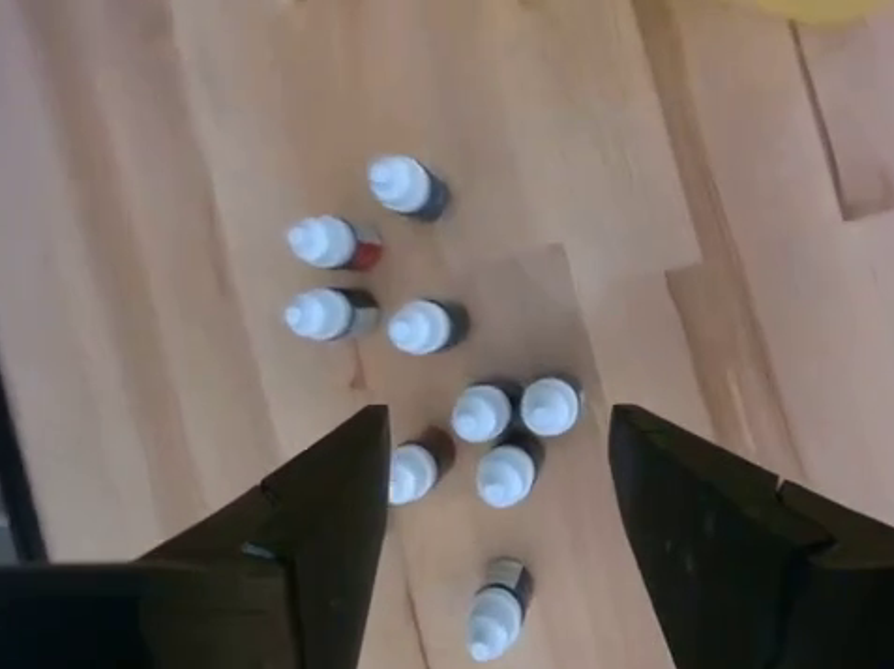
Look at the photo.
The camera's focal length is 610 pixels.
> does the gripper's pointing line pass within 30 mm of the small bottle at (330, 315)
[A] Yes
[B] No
B
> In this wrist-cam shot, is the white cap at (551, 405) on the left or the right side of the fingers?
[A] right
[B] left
A
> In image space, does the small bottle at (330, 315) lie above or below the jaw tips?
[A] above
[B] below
A
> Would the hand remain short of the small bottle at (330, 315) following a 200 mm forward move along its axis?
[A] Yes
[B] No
B
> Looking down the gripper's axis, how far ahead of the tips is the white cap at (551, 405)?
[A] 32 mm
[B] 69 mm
B
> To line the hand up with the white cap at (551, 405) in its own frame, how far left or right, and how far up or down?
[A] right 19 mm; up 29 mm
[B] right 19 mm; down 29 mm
B
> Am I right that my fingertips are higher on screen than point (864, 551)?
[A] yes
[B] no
A
